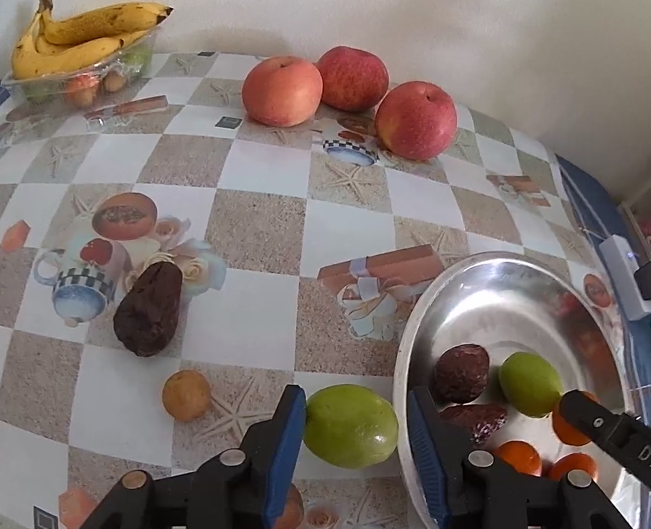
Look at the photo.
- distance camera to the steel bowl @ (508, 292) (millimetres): 242
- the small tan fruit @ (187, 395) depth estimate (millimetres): 149
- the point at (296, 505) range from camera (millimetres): 147
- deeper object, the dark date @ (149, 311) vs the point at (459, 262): point at (459, 262)
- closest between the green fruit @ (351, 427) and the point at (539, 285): green fruit @ (351, 427)
